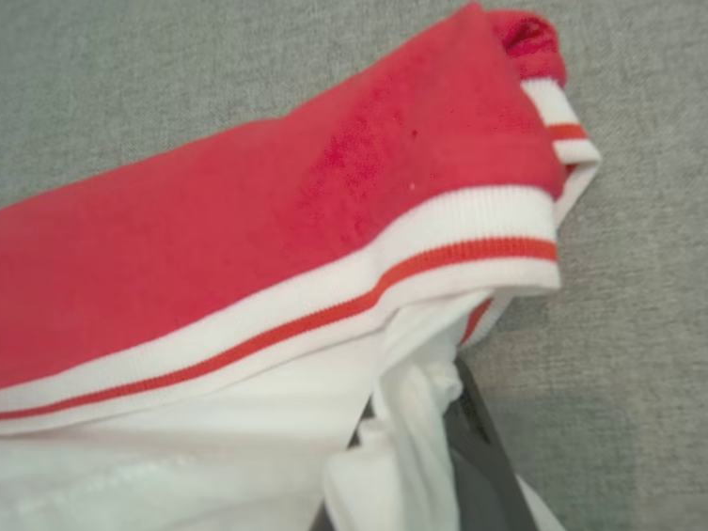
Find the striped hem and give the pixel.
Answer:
(237, 330)

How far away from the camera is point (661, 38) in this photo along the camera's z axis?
0.369ft

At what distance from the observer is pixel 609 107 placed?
0.110 m

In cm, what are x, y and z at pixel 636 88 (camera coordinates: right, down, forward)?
(7.0, -4.4, 11.0)

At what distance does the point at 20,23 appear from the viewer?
18.6 cm

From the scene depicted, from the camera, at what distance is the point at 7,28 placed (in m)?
0.187

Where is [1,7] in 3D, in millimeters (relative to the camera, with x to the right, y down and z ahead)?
(-134, -98, 194)

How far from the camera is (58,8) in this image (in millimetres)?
182

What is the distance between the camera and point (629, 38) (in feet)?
0.375

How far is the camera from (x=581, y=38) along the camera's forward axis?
118 millimetres

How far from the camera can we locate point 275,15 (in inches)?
5.83
